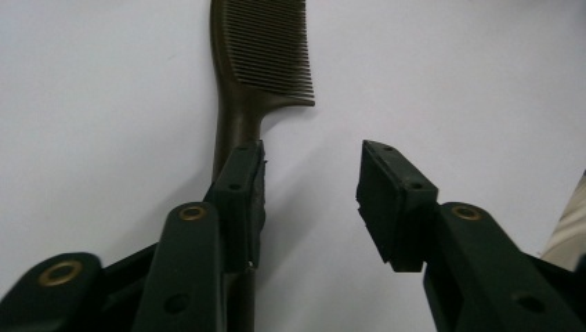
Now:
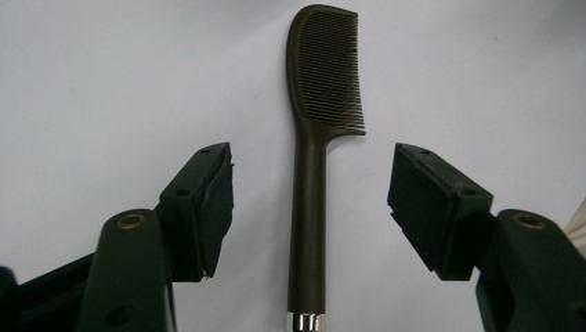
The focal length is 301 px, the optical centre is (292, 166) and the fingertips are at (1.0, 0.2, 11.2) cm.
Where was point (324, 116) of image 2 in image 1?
[259, 82]
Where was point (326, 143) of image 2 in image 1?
[262, 114]
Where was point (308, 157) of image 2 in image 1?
[235, 132]
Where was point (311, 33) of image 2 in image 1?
out of view
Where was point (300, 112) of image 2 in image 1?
[226, 75]
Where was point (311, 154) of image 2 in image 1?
[239, 128]
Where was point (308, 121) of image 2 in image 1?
[237, 86]
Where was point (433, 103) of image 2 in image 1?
[399, 69]
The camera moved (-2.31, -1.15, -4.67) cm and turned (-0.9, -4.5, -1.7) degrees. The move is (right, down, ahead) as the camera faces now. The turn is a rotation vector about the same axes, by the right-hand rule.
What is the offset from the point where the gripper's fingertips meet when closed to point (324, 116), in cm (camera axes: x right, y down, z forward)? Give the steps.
In image 1: (259, 82)
Lens distortion: small
Without the rotation = (259, 82) rotated by (0.9, 4.5, 1.7) degrees = (285, 77)
Parallax in x = 285 - 324 = -39 px
Pixels from centre = 285 - 292 = -7 px
Depth = (focal length × move right - pixels from centre × move ahead) / parallax = (301 × (-2.31) - (-7) × (-4.67)) / (-39) = (-695.31 - 32.69) / (-39) = -728 / (-39) = 18.7 cm
Right of the camera = (x - centre x) × depth / focal length = (324 - 292) × 18.7 / 301 = 2.0 cm
Down from the camera = (y - centre y) × depth / focal length = (116 - 166) × 18.7 / 301 = -3.1 cm
Offset = (right, down, depth) - fingertips = (2.0, -3.1, 18.7) - (1.0, 0.2, 11.2) = (1.0, -3.3, 7.5) cm
Between the fingers? no
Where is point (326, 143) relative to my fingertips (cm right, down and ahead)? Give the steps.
In image 1: (262, 114)
Lens distortion: small
Without the rotation = (262, 114) rotated by (0.9, 4.5, 1.7) degrees = (287, 109)
Parallax in x = 287 - 326 = -39 px
Pixels from centre = 287 - 292 = -5 px
Depth = (focal length × move right - pixels from centre × move ahead) / parallax = (301 × (-2.31) - (-5) × (-4.67)) / (-39) = (-695.31 - 23.35) / (-39) = -718.66 / (-39) = 18.4 cm
Right of the camera = (x - centre x) × depth / focal length = (326 - 292) × 18.4 / 301 = 2.1 cm
Down from the camera = (y - centre y) × depth / focal length = (143 - 166) × 18.4 / 301 = -1.4 cm
Offset = (right, down, depth) - fingertips = (2.1, -1.4, 18.4) - (1.0, 0.2, 11.2) = (1.1, -1.6, 7.2) cm
Between the fingers? no
